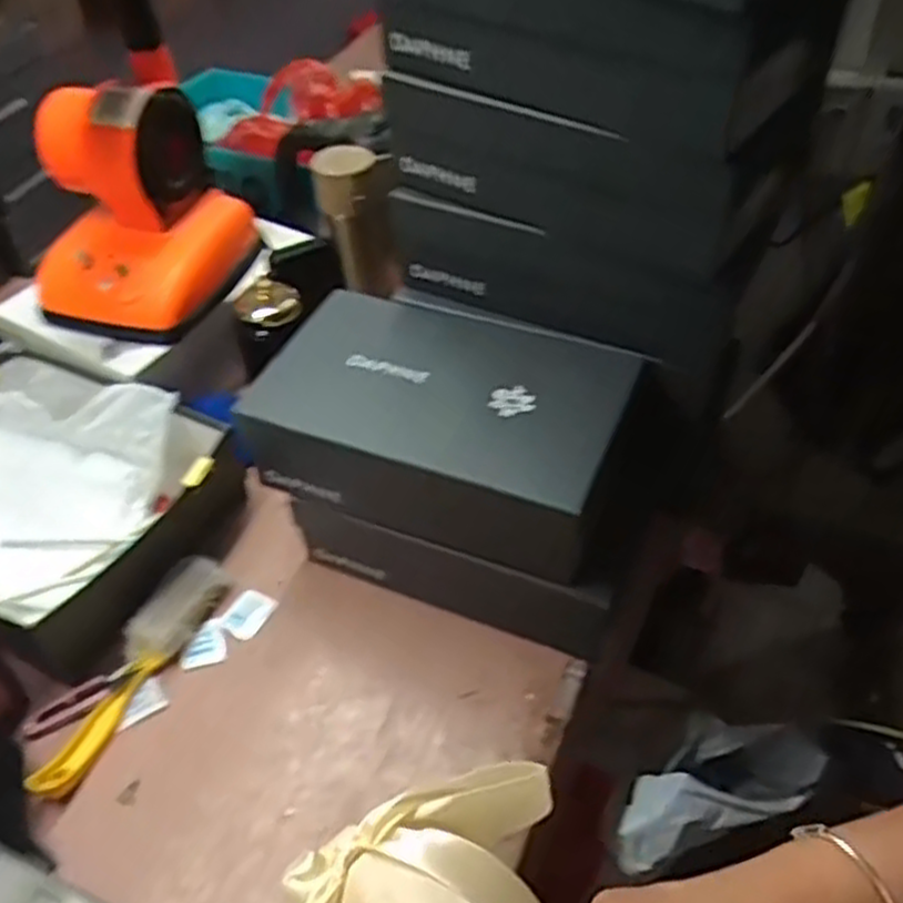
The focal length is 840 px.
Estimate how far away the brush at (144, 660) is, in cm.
71.7
